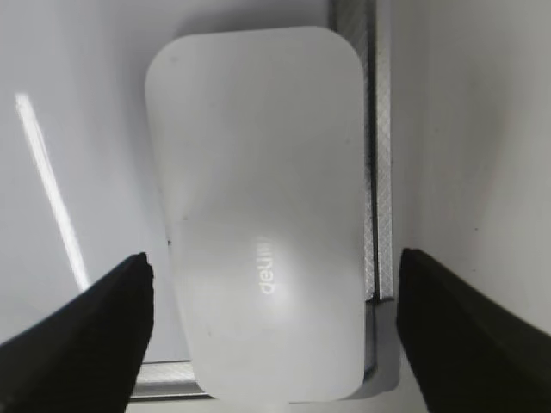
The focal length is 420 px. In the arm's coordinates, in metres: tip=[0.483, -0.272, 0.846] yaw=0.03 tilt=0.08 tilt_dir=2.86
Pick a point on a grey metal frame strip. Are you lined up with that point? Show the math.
Grey metal frame strip: pixel (372, 173)
Going straight down, the gripper lands at: (276, 243)
Offset right in the picture ≈ 0.034 m
Offset up in the picture ≈ 0.014 m
Picture right, in the arm's axes = (cos(yaw), sin(yaw)) = (cos(0.03), sin(0.03)) = (1.000, 0.030)
Picture up, in the arm's axes = (-sin(yaw), cos(yaw)) = (-0.030, 1.000)
Move = offset right × picture right + offset up × picture up = 0.034 × (1.000, 0.030) + 0.014 × (-0.030, 1.000) = (0.034, 0.015) m
Goal = tip + move = (0.483, -0.272) + (0.034, 0.015) = (0.517, -0.257) m
Distance to move = √(0.034² + 0.015²) = 0.037 m
Lined up (within 0.02 m)? 0.037 ≥ 0.02, so no
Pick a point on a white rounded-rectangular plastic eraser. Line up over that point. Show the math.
White rounded-rectangular plastic eraser: pixel (259, 216)
Going straight down, the gripper lands at: (276, 243)
Offset right in the picture ≈ -0.006 m
Offset up in the picture ≈ 0.009 m
Picture right, in the arm's axes = (cos(yaw), sin(yaw)) = (cos(0.03), sin(0.03)) = (1.000, 0.030)
Picture up, in the arm's axes = (-sin(yaw), cos(yaw)) = (-0.030, 1.000)
Move = offset right × picture right + offset up × picture up = -0.006 × (1.000, 0.030) + 0.009 × (-0.030, 1.000) = (-0.006, 0.009) m
Goal = tip + move = (0.483, -0.272) + (-0.006, 0.009) = (0.477, -0.263) m
Distance to move = √((-0.006)² + 0.009²) = 0.011 m
Already lined up (within 0.02 m)? 0.011 < 0.02, so yes
